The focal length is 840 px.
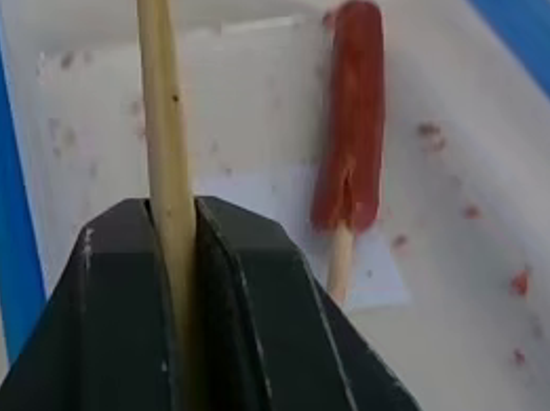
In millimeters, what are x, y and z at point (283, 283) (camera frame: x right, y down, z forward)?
(0, 7, 74)

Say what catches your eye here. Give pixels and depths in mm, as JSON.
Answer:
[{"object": "wooden skewer", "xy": [161, 79], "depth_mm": 100}]

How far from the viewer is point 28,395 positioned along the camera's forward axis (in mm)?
64

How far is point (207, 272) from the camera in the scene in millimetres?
81

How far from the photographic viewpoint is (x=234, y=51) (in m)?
0.269

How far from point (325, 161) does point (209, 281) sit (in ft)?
0.540

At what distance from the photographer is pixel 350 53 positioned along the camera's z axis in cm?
26.2

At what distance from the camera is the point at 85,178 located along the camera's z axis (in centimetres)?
22.8

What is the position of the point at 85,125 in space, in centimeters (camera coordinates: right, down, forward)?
(-5.7, -2.4, 24.2)

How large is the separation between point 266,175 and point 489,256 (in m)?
0.062

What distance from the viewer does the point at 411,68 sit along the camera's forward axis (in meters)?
0.270

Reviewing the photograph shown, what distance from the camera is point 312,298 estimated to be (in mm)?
74

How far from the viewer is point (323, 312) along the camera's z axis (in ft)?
0.240
